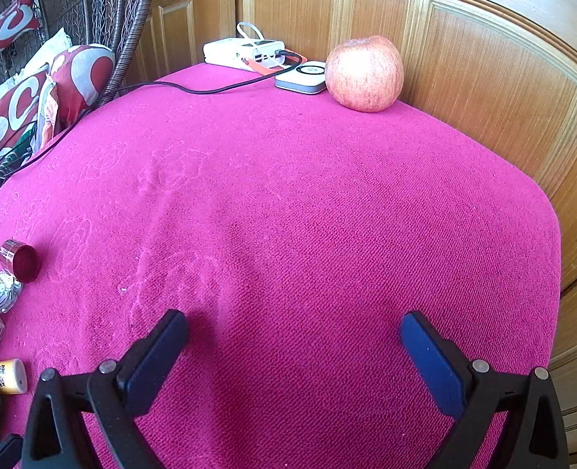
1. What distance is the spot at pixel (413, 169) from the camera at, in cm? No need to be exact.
18 centimeters
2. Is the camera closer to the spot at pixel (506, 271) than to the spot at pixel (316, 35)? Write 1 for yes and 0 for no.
1
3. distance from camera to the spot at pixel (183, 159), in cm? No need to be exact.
19 centimeters
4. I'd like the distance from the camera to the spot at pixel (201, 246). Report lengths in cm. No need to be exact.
14 centimeters
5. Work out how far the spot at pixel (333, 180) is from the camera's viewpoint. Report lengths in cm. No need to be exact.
17 centimeters
